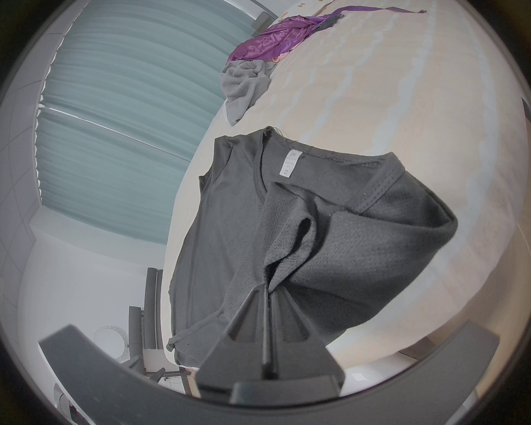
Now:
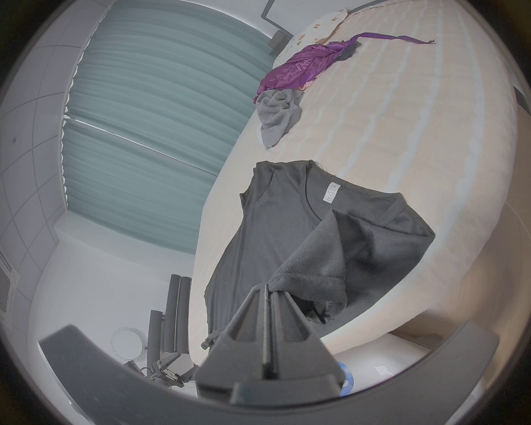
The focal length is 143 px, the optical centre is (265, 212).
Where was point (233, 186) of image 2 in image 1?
[199, 170]
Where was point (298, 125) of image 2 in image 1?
[264, 95]
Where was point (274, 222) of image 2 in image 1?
[225, 206]
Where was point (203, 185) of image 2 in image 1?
[176, 172]
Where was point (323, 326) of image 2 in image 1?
hidden
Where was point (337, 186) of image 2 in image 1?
[297, 153]
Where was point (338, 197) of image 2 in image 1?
[298, 168]
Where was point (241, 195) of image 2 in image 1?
[201, 178]
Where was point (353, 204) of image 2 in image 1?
[319, 176]
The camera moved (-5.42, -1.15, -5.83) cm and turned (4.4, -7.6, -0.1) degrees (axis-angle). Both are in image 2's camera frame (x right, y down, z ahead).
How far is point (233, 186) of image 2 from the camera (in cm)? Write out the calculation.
Same point in image 1: (199, 170)
Lens distortion: too large to triangulate
Depth by eye ≈ 70.4 cm
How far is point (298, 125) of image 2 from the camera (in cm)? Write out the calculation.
Same point in image 1: (264, 95)
Lens distortion: too large to triangulate
Depth by eye ≈ 35.7 cm
